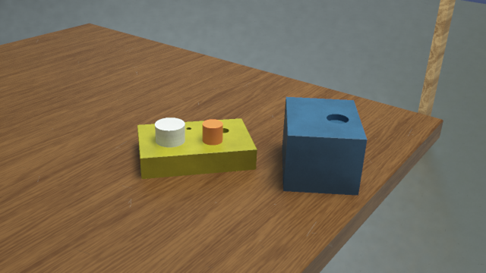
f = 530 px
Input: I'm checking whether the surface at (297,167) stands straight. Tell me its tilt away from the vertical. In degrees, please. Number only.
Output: 0
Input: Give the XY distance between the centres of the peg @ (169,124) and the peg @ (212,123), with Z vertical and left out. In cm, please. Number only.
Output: 4.7
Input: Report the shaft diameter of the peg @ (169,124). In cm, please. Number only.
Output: 3.3
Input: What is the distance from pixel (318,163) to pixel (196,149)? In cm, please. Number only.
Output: 13.3
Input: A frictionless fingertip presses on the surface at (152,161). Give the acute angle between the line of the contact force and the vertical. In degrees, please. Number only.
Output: 90
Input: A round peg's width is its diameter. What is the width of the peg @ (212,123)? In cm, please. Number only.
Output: 2.3
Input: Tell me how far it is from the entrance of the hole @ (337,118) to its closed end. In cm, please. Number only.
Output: 0.7
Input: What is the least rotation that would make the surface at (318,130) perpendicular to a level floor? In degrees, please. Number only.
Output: 90
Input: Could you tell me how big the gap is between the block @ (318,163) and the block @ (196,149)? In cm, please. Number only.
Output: 3.0
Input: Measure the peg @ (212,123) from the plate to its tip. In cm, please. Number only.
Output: 2.1
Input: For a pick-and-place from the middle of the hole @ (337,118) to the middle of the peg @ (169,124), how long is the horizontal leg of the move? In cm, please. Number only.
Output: 18.1
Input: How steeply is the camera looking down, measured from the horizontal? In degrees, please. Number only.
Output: 27
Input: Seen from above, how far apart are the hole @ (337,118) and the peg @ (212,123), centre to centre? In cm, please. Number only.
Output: 13.4
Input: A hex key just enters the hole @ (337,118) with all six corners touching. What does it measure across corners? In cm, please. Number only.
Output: 2.4
